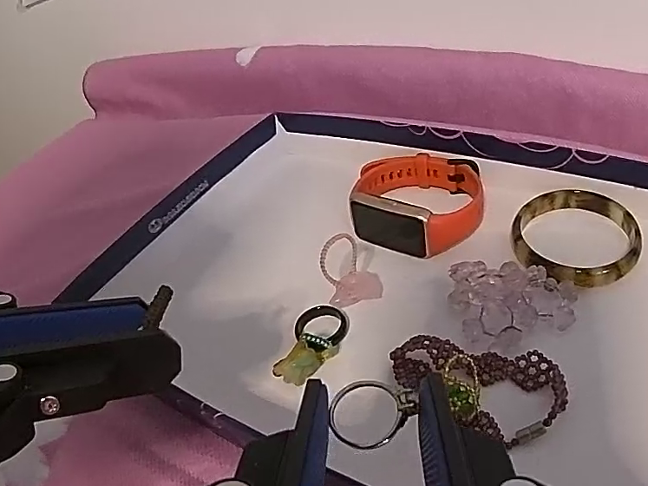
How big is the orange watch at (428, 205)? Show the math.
Actual size ~ 6.2 cm
Edges: (350, 205), (483, 205)
Size in the image = 483 - 350 = 133 px
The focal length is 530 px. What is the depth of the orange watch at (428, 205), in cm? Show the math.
Distance = focal length * actual size / size in the image = 530 * 6.2 / 133 = 24.7 cm
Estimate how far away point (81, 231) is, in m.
0.325
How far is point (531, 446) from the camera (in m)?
0.168
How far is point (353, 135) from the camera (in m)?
0.309
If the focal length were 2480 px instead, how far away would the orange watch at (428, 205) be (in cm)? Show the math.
Distance = focal length * actual size / size in the image = 2480 * 6.2 / 133 = 115.6 cm
